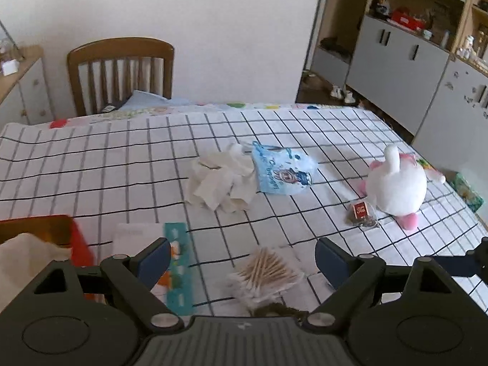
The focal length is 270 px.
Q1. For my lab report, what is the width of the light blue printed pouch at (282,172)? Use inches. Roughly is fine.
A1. 4 inches.

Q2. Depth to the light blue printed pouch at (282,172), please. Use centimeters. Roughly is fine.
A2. 41 centimeters.

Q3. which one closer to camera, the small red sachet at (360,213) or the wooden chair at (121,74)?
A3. The small red sachet.

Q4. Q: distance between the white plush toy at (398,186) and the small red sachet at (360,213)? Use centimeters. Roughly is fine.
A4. 7 centimeters.

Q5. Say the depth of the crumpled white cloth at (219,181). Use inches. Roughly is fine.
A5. 14 inches.

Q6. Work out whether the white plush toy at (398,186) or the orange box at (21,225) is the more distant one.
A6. The white plush toy.

